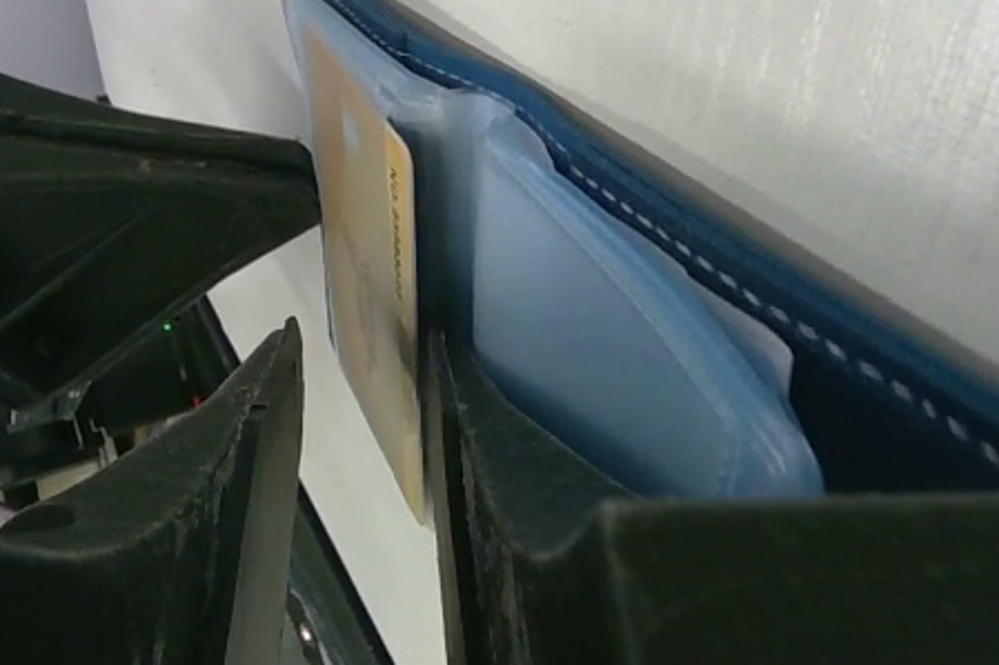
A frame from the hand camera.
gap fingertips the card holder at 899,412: 90mm
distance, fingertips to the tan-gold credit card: 33mm
